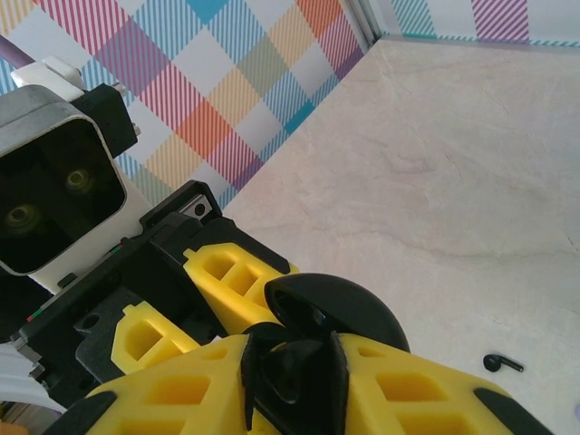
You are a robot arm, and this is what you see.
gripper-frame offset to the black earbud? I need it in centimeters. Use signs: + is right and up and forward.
20.2, -20.8, 18.2

